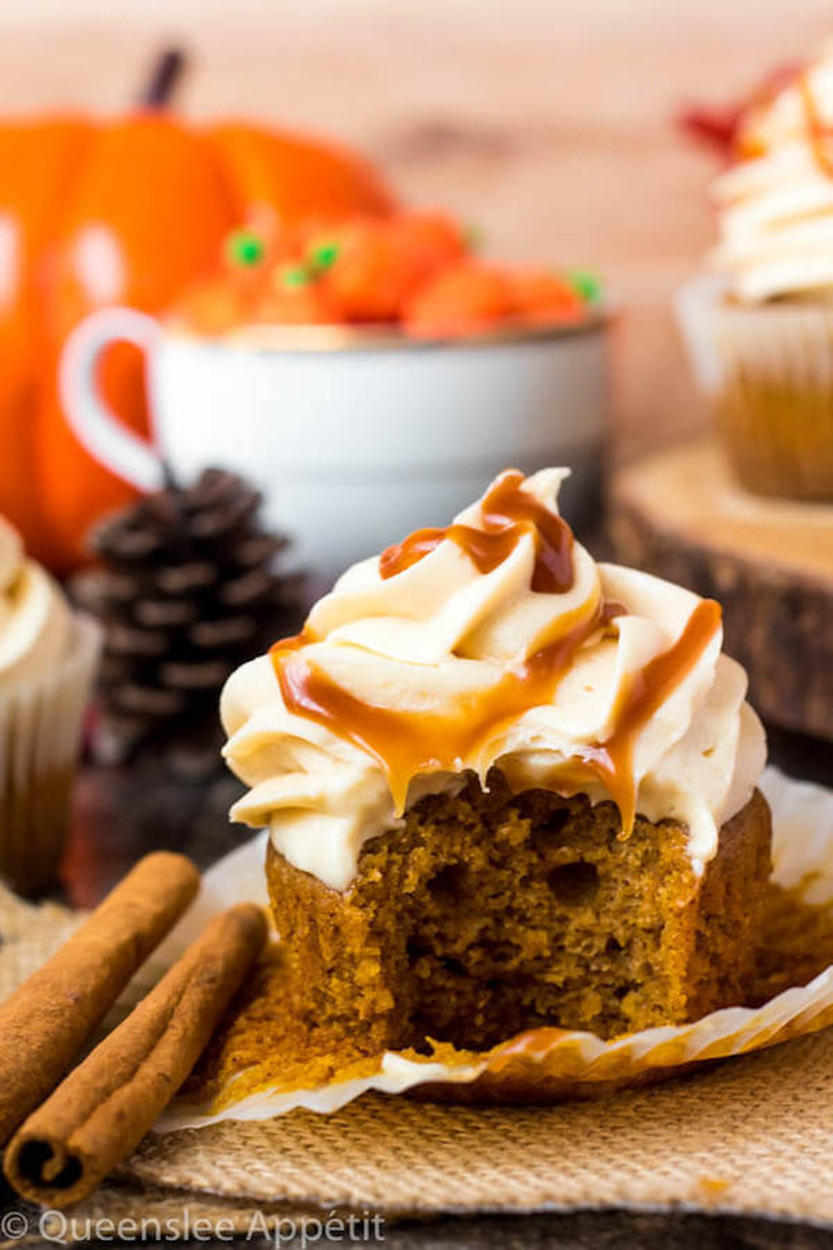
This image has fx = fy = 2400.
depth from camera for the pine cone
44.7 cm.
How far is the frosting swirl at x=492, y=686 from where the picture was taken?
29.9 cm.
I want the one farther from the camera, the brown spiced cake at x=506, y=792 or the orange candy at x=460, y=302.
The orange candy.
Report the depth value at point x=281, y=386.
49.3 cm.
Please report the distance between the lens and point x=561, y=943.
31.0 cm.
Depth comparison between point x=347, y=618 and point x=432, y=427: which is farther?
Point x=432, y=427.
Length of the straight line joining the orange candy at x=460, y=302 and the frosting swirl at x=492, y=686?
20.6 cm.
